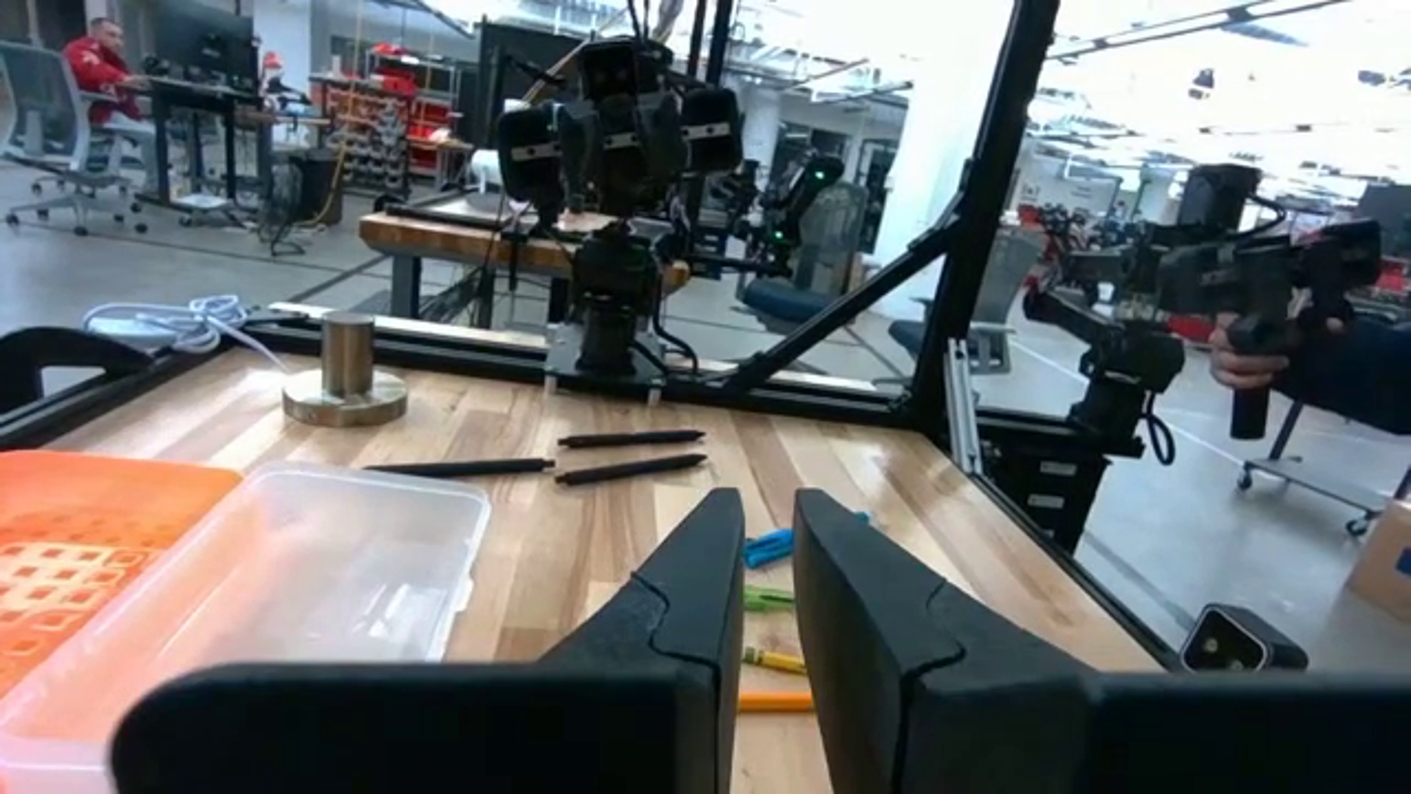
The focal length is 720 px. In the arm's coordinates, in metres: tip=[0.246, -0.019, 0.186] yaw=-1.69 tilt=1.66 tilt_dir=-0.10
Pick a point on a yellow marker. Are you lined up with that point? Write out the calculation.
Yellow marker: at (772, 660)
Spot straight below the gripper: below the picture
Gap right in the picture ~ 0.048 m
Gap up in the picture ~ 0.236 m
Picture right, in the arm's axes = (cos(yaw), sin(yaw)) = (cos(-1.69), sin(-1.69)) = (-0.119, -0.993)
Picture up, in the arm's axes = (-sin(yaw), cos(yaw)) = (0.993, -0.119)
Move = gap right * picture right + gap up * picture up = 0.048 * (-0.119, -0.993) + 0.236 * (0.993, -0.119) = (0.229, -0.076) m
New position = tip + move = (0.246, -0.019) + (0.229, -0.076) = (0.475, -0.095) m
Length of the move = sqrt(0.229**2 + (-0.076)**2) = 0.241 m
Lined up (within 0.02 m)? 0.241 >= 0.02, so no
